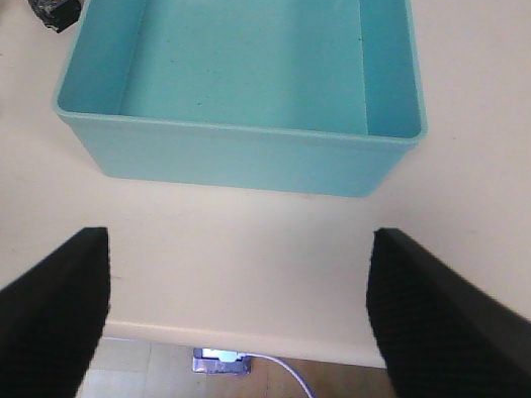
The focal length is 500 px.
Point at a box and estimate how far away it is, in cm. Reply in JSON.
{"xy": [244, 55], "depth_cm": 46.9}
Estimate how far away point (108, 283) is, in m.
0.115
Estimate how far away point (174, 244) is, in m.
0.382
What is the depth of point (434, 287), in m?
0.087
